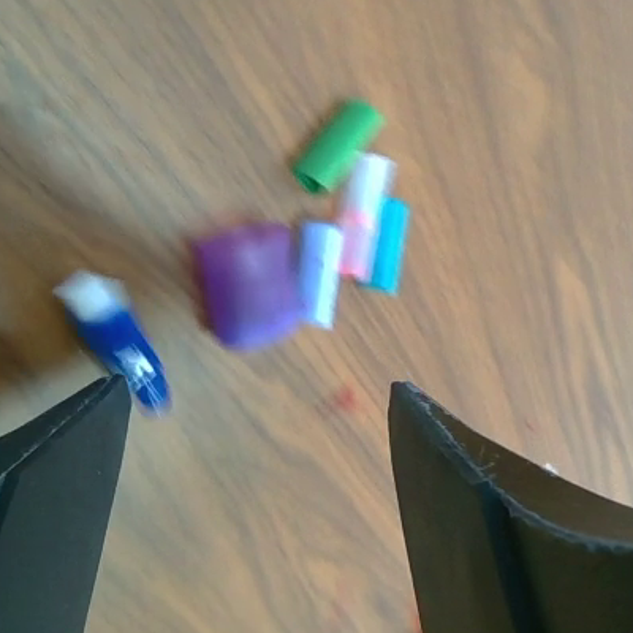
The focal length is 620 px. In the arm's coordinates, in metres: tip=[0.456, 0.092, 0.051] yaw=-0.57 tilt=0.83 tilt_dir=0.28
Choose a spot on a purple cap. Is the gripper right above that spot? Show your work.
Purple cap: pixel (246, 266)
Where the gripper would land: (184, 350)
Offset right in the image ~ 0.012 m
Offset up in the image ~ 0.026 m
Image right, in the arm's axes = (cos(yaw), sin(yaw)) = (cos(-0.57), sin(-0.57)) = (0.842, -0.540)
Image up, in the arm's axes = (-sin(yaw), cos(yaw)) = (0.540, 0.842)
Move = offset right * image right + offset up * image up = 0.012 * (0.842, -0.540) + 0.026 * (0.540, 0.842) = (0.024, 0.015) m
Goal = tip + move = (0.456, 0.092) + (0.024, 0.015) = (0.480, 0.107) m
Length of the move = sqrt(0.024**2 + 0.015**2) = 0.028 m
Lined up (within 0.02 m)? 0.028 >= 0.02, so no
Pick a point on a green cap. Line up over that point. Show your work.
Green cap: pixel (323, 166)
Where the gripper would land: (184, 350)
Offset right in the image ~ 0.040 m
Offset up in the image ~ 0.051 m
Image right, in the arm's axes = (cos(yaw), sin(yaw)) = (cos(-0.57), sin(-0.57)) = (0.842, -0.540)
Image up, in the arm's axes = (-sin(yaw), cos(yaw)) = (0.540, 0.842)
Move = offset right * image right + offset up * image up = 0.040 * (0.842, -0.540) + 0.051 * (0.540, 0.842) = (0.061, 0.021) m
Goal = tip + move = (0.456, 0.092) + (0.061, 0.021) = (0.517, 0.113) m
Length of the move = sqrt(0.061**2 + 0.021**2) = 0.065 m
Lined up to begin with (within 0.02 m)? 0.065 >= 0.02, so no
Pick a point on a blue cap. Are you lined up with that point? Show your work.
Blue cap: pixel (394, 223)
Where the gripper would land: (184, 350)
Offset right in the image ~ 0.070 m
Offset up in the image ~ 0.032 m
Image right, in the arm's axes = (cos(yaw), sin(yaw)) = (cos(-0.57), sin(-0.57)) = (0.842, -0.540)
Image up, in the arm's axes = (-sin(yaw), cos(yaw)) = (0.540, 0.842)
Move = offset right * image right + offset up * image up = 0.070 * (0.842, -0.540) + 0.032 * (0.540, 0.842) = (0.076, -0.011) m
Goal = tip + move = (0.456, 0.092) + (0.076, -0.011) = (0.532, 0.081) m
Length of the move = sqrt(0.076**2 + (-0.011)**2) = 0.077 m
Lined up (within 0.02 m)? 0.077 >= 0.02, so no
